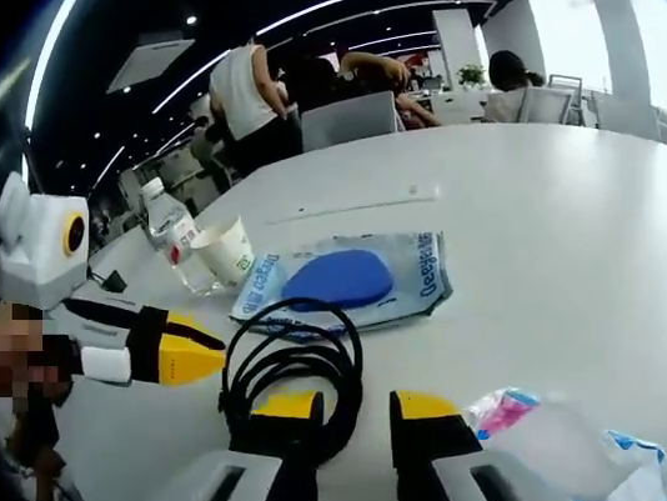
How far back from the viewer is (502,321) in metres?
0.174

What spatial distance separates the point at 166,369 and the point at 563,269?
33.8cm

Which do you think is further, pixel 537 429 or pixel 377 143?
pixel 377 143

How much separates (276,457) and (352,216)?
1.189 feet

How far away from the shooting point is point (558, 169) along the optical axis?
1.158 ft

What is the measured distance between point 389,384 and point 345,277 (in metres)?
0.121

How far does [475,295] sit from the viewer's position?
206 mm

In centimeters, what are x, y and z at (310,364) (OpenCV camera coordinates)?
(-1.9, 8.9, 19.4)

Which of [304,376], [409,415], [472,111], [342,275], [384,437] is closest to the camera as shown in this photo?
[409,415]

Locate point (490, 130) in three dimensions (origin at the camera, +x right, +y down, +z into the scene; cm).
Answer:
(49.0, -39.9, 67.6)

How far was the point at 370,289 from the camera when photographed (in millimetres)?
240

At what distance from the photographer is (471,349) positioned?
0.545ft

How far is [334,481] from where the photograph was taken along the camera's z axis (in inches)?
4.63

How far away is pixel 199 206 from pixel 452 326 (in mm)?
4878

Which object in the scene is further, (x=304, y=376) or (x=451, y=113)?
(x=451, y=113)

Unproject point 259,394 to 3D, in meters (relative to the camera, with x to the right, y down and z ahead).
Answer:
(-0.063, 0.117, 0.188)

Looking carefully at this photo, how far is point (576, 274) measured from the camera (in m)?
0.174

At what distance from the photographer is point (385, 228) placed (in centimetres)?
34.4

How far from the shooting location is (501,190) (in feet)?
1.115

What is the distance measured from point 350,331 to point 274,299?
4.50 inches

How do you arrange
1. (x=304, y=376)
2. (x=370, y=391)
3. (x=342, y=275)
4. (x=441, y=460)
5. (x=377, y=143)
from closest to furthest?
(x=441, y=460)
(x=370, y=391)
(x=304, y=376)
(x=342, y=275)
(x=377, y=143)

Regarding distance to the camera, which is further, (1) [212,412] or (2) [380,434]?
(1) [212,412]

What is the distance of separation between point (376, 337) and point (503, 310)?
0.363 ft
